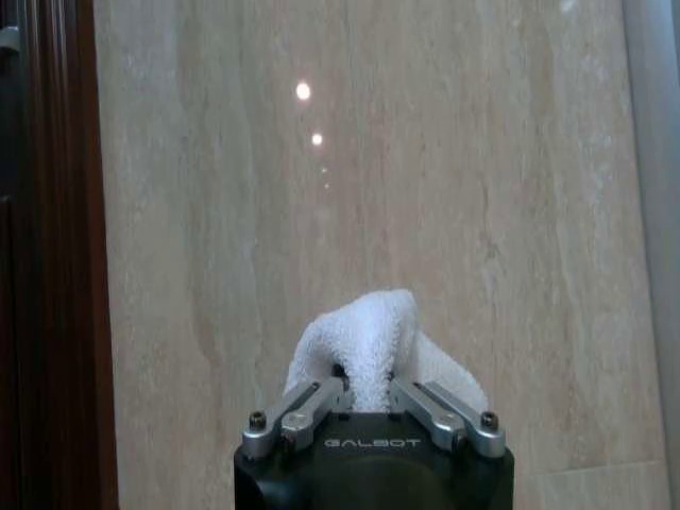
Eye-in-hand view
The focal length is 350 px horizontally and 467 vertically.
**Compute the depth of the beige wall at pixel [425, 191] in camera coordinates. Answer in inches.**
Roughly 12.6 in

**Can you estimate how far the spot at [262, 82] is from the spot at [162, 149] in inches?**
Roughly 4.3 in

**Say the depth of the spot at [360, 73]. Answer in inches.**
Roughly 12.8 in

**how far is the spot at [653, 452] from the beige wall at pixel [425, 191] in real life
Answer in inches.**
Roughly 10.7 in

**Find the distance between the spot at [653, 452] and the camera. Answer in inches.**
Roughly 12.0 in

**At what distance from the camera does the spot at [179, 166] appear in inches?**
Roughly 12.9 in

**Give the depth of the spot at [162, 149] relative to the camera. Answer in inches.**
Roughly 12.9 in

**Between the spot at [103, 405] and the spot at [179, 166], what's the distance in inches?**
Roughly 6.9 in

